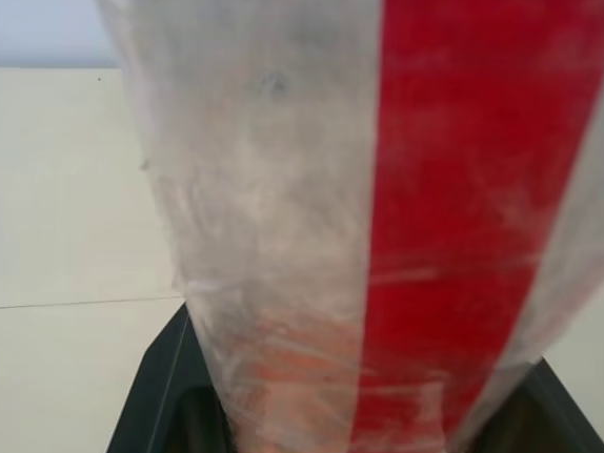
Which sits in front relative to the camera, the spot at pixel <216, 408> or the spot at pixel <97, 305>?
The spot at pixel <216, 408>.
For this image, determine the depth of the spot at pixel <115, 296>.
Around 0.211 m.
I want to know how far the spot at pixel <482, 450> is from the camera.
Around 0.068 m.
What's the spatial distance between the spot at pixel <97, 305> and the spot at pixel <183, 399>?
Around 0.170 m.
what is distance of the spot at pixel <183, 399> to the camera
Around 0.060 m.
